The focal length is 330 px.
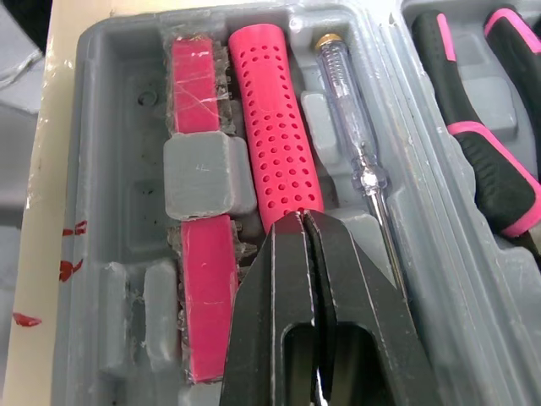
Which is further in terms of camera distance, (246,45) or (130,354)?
(246,45)

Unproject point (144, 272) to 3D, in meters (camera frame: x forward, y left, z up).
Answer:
(0.104, 0.039, -0.023)

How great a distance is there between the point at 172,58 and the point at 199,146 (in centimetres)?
4.0

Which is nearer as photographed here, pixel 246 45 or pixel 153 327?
pixel 153 327

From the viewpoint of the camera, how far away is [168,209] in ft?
0.347

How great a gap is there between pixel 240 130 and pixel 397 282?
2.98 inches

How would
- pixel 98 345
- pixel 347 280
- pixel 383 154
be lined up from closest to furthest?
pixel 347 280
pixel 98 345
pixel 383 154

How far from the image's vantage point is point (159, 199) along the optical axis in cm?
11.6

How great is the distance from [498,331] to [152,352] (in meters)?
0.097

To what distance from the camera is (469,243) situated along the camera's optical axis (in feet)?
0.326

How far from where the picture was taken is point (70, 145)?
0.112 m

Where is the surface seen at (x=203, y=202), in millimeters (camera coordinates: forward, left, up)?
(106, 21, -1)

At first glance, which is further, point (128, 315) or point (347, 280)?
point (128, 315)

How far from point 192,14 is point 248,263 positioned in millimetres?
100

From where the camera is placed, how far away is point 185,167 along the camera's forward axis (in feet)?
0.361

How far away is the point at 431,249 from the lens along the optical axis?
0.100m

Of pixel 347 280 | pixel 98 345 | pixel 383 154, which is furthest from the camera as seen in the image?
pixel 383 154

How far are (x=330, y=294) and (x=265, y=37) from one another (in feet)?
0.352

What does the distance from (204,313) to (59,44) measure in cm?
14.1

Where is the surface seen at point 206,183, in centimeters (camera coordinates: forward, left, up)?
(10.9, 2.1, 0.5)

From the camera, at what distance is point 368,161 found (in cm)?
11.4

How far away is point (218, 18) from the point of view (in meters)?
0.132

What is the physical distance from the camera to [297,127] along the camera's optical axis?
11.9 cm
